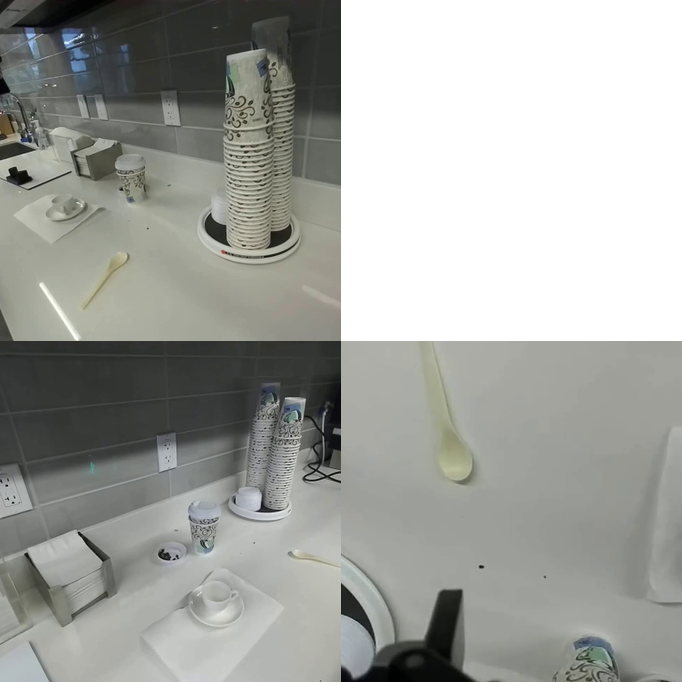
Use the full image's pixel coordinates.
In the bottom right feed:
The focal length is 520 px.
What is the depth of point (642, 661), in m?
0.597
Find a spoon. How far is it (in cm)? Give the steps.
Position in the image: (444, 416)
Edge pixels: (421, 361), (462, 483)
Size in pixels = √((462 − 421)² + (483 − 361)²) = 129 px
Actual size ≈ 12.7 cm
Distance = focal length × actual size ÷ size in pixels = 520 × 12.7 ÷ 129 = 51.2 cm
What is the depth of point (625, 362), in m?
0.469
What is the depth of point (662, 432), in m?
0.487
